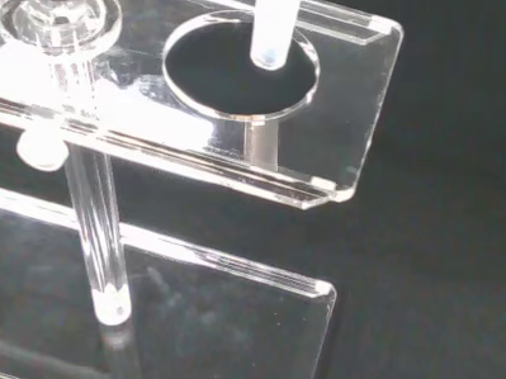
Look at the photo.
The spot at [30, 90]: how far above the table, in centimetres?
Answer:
18.3cm
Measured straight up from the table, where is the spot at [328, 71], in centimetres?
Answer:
18.7cm
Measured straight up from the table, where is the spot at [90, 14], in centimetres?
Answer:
18.6cm
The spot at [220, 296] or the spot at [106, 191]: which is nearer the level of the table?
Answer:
the spot at [220, 296]
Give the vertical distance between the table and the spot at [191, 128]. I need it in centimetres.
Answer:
18.5cm
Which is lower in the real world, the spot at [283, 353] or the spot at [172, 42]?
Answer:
the spot at [283, 353]
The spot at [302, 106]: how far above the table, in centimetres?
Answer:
18.7cm
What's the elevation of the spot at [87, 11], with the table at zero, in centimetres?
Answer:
18.7cm
